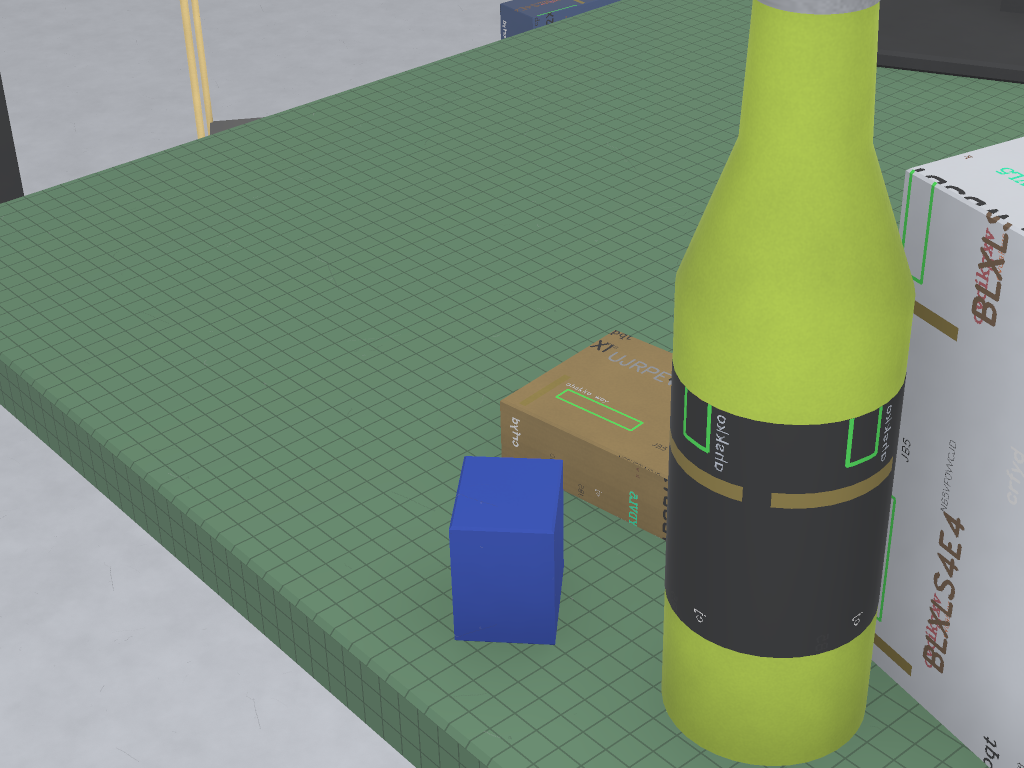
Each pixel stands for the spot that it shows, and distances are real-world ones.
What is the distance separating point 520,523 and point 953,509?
0.125 m

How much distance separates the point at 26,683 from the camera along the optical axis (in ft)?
5.434

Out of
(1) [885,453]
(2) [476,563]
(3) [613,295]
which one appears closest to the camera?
(1) [885,453]

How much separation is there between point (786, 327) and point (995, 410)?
66 millimetres

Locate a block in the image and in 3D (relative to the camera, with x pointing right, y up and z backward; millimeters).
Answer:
[507, 550], at (-1, -49, -500)

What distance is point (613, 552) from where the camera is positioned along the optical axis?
557mm

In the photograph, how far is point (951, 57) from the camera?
0.897 metres

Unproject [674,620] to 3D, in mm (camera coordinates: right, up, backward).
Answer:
(45, -66, -470)

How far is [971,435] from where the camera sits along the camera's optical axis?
0.437 metres

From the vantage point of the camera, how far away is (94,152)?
8.979ft

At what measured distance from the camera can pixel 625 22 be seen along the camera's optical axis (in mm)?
982

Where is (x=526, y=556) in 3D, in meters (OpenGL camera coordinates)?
(0.004, -0.051, -0.500)

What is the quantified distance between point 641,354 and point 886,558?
15.3 centimetres

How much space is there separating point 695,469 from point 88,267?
0.388m

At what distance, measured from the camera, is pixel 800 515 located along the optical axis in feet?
1.399

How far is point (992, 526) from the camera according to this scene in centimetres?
43.9

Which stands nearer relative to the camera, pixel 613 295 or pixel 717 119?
pixel 613 295

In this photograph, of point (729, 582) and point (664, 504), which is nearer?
point (729, 582)
